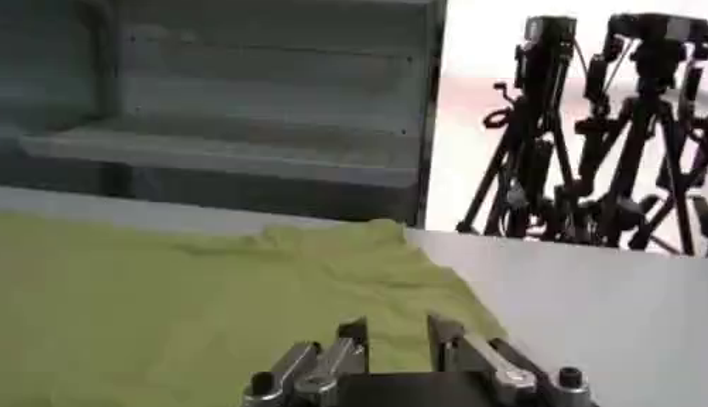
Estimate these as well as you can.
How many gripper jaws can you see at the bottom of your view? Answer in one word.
Two

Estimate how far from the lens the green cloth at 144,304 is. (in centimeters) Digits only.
34.7

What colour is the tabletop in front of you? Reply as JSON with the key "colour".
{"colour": "white"}

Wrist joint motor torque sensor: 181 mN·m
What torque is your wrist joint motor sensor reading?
My wrist joint motor torque sensor reads 181 mN·m.

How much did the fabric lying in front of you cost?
Can't tell from a photo.

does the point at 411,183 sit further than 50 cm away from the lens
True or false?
True.

